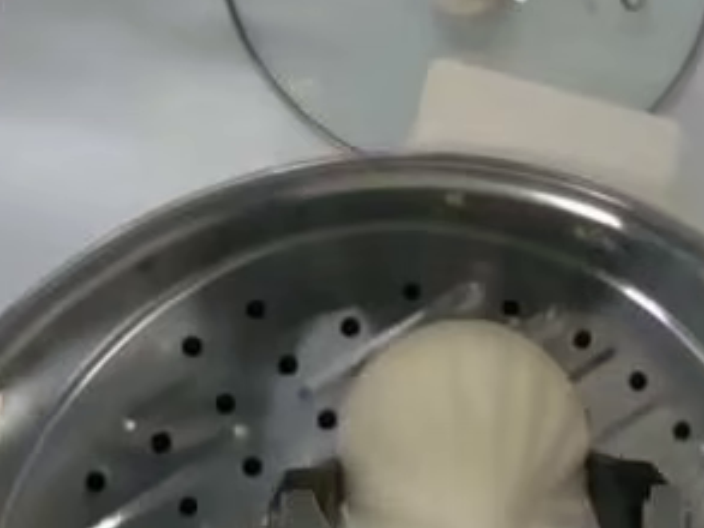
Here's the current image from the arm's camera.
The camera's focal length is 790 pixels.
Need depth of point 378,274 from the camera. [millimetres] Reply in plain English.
Point 378,274 sits about 266 mm away.
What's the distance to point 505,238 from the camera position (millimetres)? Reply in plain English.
Estimated at 244 mm.
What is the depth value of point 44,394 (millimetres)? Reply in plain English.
Approximately 253 mm.
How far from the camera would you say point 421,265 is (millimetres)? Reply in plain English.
The depth is 262 mm.
